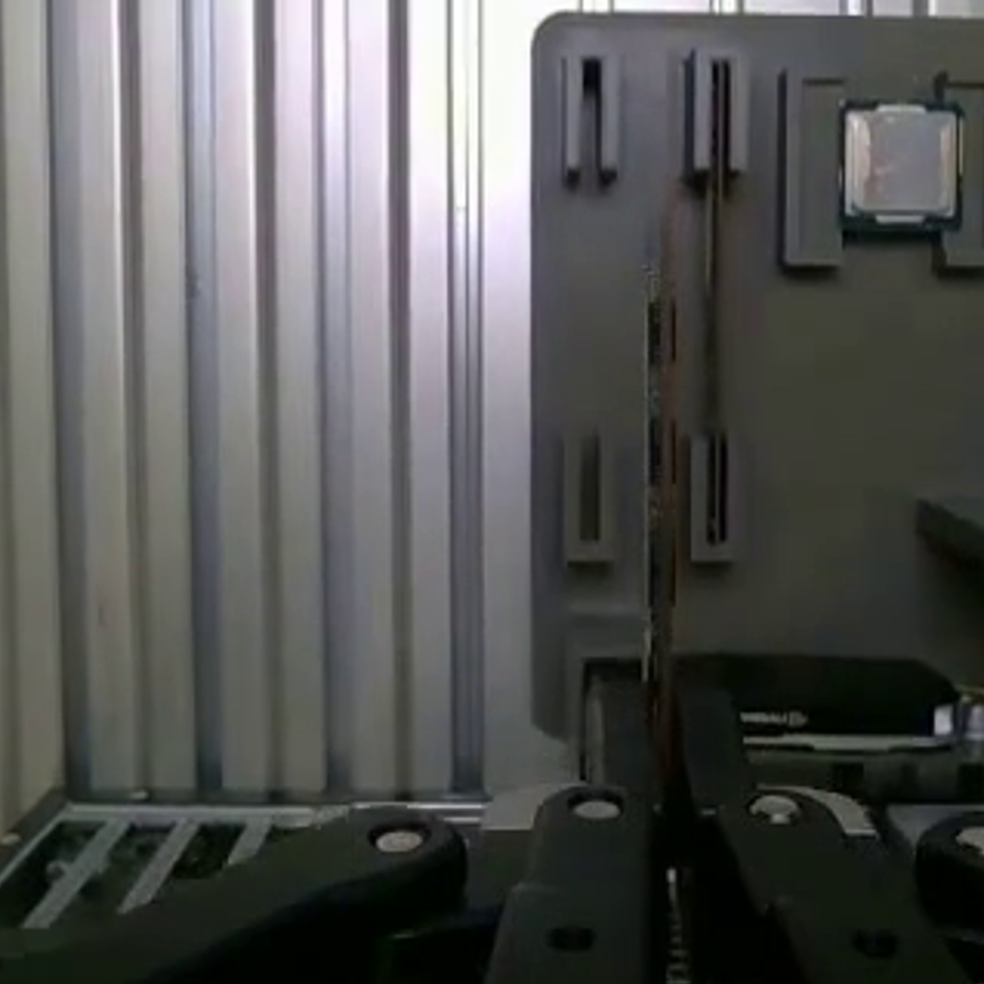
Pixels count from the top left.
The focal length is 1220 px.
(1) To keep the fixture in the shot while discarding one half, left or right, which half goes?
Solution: left
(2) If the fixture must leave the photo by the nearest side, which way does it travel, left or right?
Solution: right
